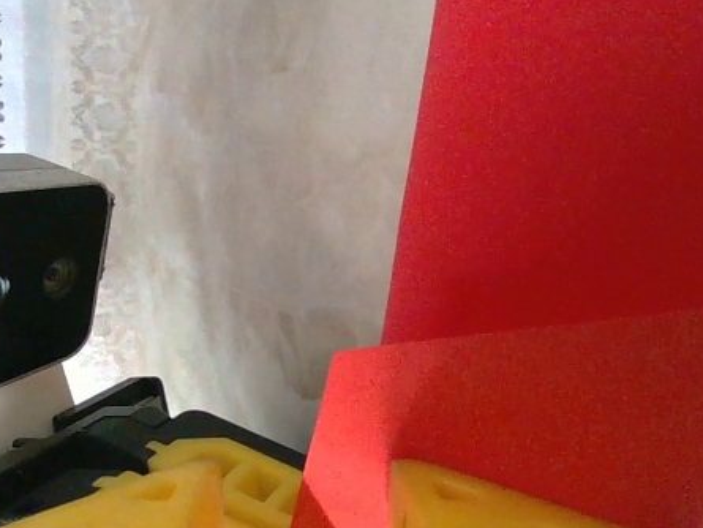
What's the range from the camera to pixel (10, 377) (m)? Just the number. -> 0.125
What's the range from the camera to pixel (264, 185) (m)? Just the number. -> 0.176
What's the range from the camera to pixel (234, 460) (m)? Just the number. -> 0.135
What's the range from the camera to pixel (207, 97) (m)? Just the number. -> 0.210
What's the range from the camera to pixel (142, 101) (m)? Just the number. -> 0.281
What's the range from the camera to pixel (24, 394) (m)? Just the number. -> 0.146
